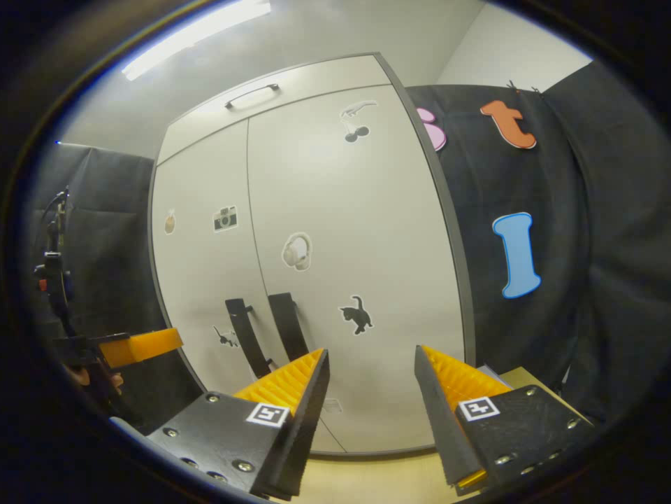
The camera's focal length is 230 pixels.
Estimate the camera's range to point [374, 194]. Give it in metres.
0.267
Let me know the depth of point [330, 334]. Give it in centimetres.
27.9
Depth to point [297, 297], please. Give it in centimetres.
28.7
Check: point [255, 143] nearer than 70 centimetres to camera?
yes
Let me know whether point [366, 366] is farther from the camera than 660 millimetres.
no
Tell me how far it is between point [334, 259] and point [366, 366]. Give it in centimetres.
17.3
